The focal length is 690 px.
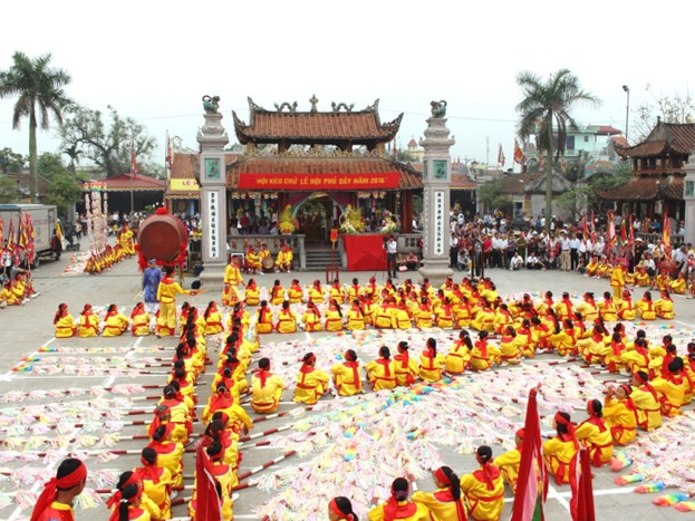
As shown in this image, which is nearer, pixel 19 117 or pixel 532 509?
pixel 532 509

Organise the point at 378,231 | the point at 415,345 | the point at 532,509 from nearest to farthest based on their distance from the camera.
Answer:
the point at 532,509
the point at 415,345
the point at 378,231

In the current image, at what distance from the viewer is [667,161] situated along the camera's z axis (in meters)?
31.5

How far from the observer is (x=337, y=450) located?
27.1 feet

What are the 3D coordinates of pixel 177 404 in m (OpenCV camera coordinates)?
(-2.15, 1.82, 8.64)

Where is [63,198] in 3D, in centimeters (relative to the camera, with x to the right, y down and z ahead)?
(-1858, -408, 4438)

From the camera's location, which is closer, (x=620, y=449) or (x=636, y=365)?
(x=620, y=449)

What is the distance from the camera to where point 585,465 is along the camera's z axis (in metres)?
5.54

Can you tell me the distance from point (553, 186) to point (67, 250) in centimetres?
2937

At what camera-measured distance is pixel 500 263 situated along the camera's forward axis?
90.0ft

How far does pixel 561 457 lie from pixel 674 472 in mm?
1400

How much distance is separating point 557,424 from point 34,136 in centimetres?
3429

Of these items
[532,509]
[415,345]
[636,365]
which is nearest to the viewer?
[532,509]

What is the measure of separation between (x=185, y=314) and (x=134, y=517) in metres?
9.02

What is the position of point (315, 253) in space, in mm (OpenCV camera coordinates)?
(-1302, -269, 27540)

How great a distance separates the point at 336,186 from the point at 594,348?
15653 mm

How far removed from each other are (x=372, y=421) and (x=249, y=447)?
1661 mm

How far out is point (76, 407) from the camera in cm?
1012

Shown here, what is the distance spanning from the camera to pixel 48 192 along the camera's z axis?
46.8 meters

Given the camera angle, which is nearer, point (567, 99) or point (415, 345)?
point (415, 345)

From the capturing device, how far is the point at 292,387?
1126cm

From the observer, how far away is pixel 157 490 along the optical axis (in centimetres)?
664

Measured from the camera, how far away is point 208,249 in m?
21.3
